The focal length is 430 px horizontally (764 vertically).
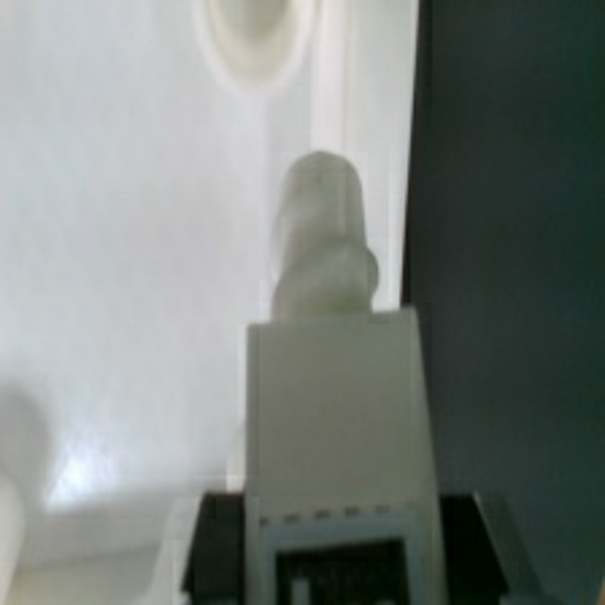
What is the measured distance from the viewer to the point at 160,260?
0.518 ft

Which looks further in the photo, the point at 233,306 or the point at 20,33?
the point at 233,306

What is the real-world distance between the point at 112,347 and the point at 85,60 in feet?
0.195

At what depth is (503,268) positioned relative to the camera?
0.180 m

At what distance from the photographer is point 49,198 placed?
0.147m

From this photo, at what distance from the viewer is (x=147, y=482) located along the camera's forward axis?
181 mm

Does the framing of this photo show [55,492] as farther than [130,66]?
Yes

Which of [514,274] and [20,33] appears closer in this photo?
[20,33]

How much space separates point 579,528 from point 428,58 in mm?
171

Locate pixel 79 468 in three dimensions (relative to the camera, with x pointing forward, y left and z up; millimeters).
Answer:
(175, 93, -39)

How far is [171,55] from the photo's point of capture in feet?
0.465

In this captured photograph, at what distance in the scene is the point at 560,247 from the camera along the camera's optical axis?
182 millimetres

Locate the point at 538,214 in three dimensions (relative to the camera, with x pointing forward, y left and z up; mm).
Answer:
(176, -96, 19)

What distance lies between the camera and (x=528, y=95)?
163 mm

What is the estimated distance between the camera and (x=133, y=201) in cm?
15.1

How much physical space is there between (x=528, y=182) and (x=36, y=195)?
183mm

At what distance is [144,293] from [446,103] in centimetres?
12.0

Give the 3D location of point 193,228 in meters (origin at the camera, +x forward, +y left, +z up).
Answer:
(0.157, 0.042, 0.014)

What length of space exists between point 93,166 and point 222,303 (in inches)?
2.05

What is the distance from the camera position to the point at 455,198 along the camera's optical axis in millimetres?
169

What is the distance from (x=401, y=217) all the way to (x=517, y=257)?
5.4 cm
